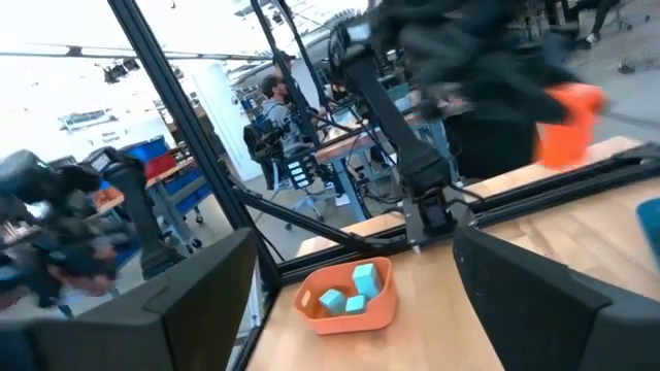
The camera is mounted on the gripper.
Query: Where along the depth axis is the surface at column 161, row 30, counting from the camera?
Result: The depth at the surface at column 161, row 30 is 164.5 inches.
Query: I want to know how far the surface at column 615, row 83 is from the camera.
Result: Along the camera's viewing axis, the surface at column 615, row 83 is 126.5 inches out.
Query: What's the depth to the surface at column 513, row 337?
Result: Looking through the camera, the surface at column 513, row 337 is about 3.1 inches away.
Query: Estimate depth: the surface at column 211, row 284.
Result: In this image, the depth of the surface at column 211, row 284 is roughly 2.9 inches.
Query: Tell me the distance from the camera to the surface at column 495, row 345.
Result: The surface at column 495, row 345 appears at a camera distance of 3.4 inches.
Query: What depth does the camera see the surface at column 655, row 287 at?
Result: The z-distance from the camera to the surface at column 655, row 287 is 14.1 inches.
Query: How much distance separates the camera from the surface at column 155, row 298?
Result: The estimated depth of the surface at column 155, row 298 from the camera is 2.4 inches.
